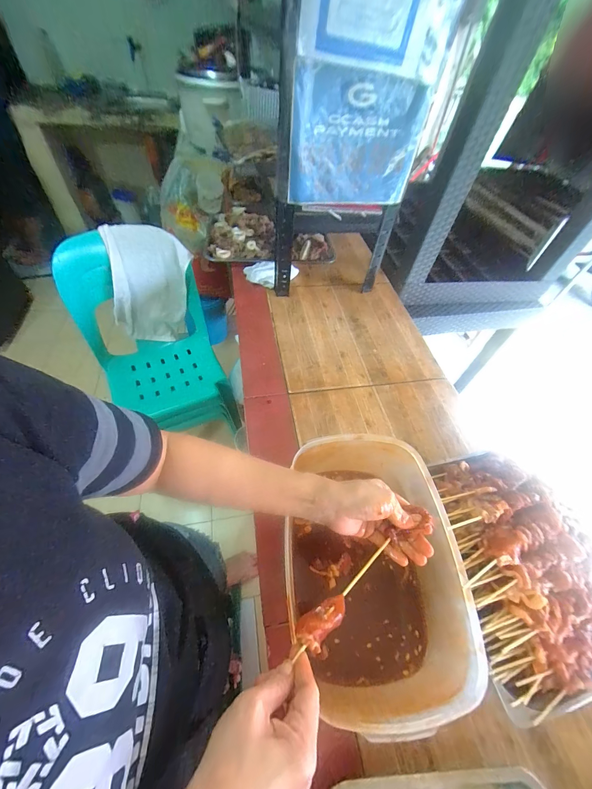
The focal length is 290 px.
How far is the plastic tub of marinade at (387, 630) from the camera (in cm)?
41.6
